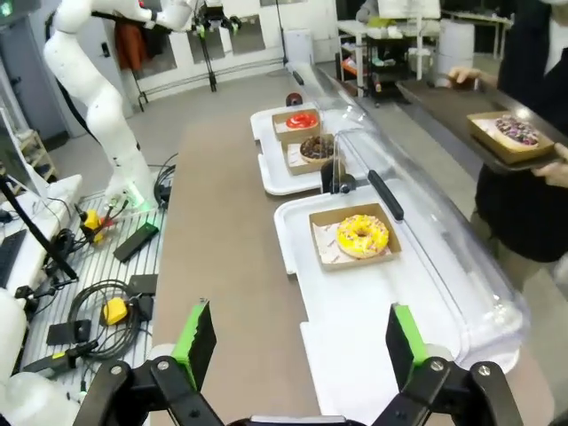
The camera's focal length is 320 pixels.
The breadth of the yellow donut is about 3.6 in.
The camera is separated from the yellow donut by 22.6 in.
The cardboard box at (x=322, y=219) and the yellow donut at (x=361, y=234) sit about 3.4 in from each other.
In this image, the depth of the cardboard box at (x=322, y=219) is roughly 24.5 in.
